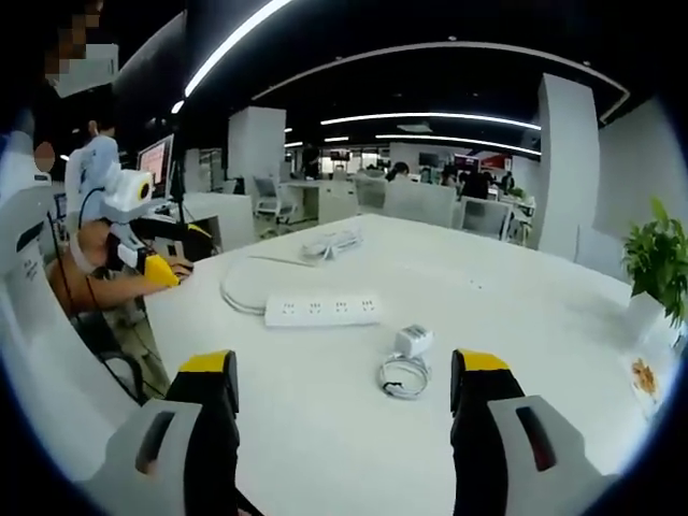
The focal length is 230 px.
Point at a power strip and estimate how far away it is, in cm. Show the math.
Position in the image: (321, 311)
Edge pixels: (264, 311), (379, 308)
Size in pixels = √((379 - 264)² + (311 - 308)²) = 115 px
True size ≈ 19.5 cm
Depth = focal length · true size / size in pixels = 230 · 19.5 / 115 = 39.0 cm
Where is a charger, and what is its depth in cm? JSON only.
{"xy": [414, 340], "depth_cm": 28.2}
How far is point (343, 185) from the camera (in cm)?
292.2
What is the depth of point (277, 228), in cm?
324.6
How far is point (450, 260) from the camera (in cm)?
64.2
